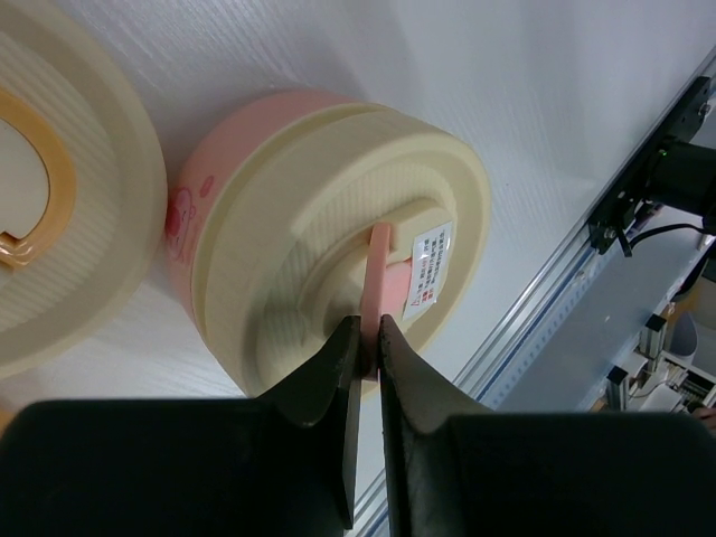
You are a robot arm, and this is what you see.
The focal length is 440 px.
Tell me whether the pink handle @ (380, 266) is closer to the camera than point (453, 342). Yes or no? Yes
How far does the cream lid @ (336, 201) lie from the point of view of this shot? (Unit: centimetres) Close to 12.3 cm.
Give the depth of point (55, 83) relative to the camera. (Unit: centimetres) Point (55, 83) sits about 11.1 cm away.
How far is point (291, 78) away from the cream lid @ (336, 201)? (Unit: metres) Roughly 0.073 m.
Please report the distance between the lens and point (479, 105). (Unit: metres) Somewhere near 0.245 m.
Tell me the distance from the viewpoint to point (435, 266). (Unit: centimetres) About 16.8 cm.
